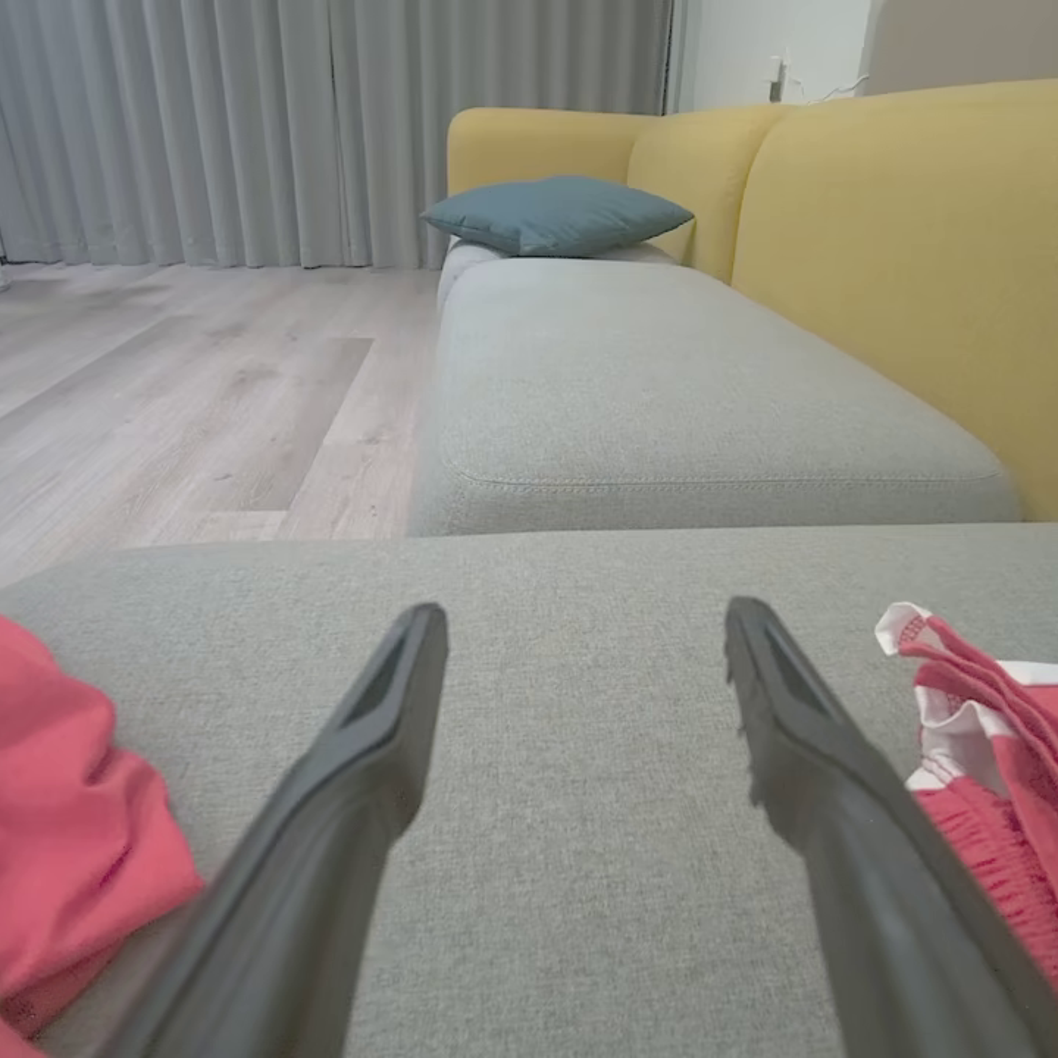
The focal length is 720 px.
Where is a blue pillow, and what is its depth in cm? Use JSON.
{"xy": [565, 215], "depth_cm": 156.1}
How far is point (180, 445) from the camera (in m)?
1.443
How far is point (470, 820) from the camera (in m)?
0.236
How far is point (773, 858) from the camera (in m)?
0.226
